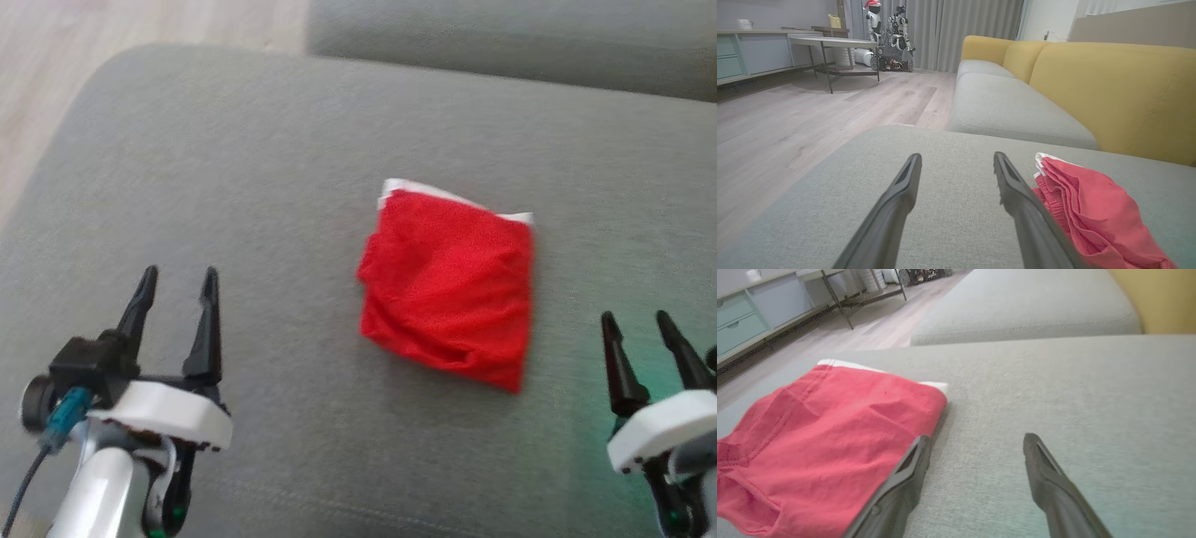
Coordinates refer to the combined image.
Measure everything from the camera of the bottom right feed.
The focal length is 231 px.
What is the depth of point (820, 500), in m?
0.15
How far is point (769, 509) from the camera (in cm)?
14.9
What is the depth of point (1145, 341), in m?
0.29
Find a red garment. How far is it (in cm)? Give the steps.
Pixel: (814, 441)
Edges: (738, 529), (876, 371)
Span in pixels = sqrt((876 - 738)^2 + (529 - 371)^2) = 210 px
Actual span ≈ 15.5 cm
Distance from the camera = focal length * actual span / span in pixels = 231 * 15.5 / 210 = 17.1 cm
